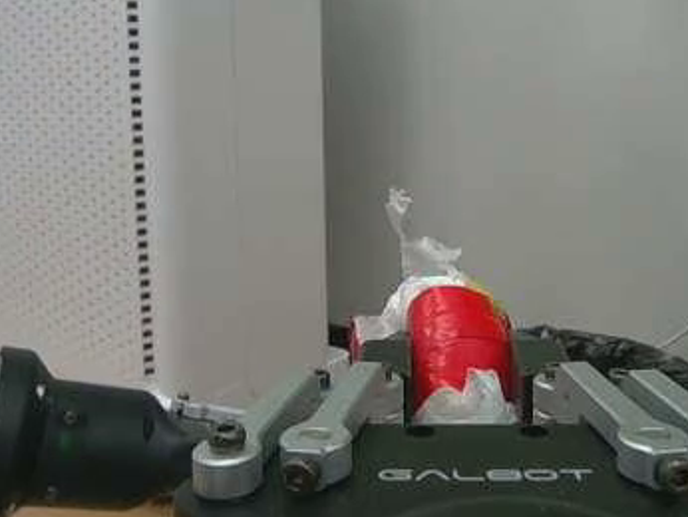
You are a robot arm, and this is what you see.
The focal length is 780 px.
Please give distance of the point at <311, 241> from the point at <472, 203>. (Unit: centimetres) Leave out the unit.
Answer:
28.9
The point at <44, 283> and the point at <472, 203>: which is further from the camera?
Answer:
point at <472, 203>
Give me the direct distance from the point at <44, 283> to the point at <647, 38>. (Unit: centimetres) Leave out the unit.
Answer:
81.5
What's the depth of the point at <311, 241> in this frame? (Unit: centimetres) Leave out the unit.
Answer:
103.5
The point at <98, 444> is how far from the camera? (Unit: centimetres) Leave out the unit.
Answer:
33.6
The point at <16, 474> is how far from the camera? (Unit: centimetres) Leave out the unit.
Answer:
32.0
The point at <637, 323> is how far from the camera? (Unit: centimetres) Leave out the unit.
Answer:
105.1
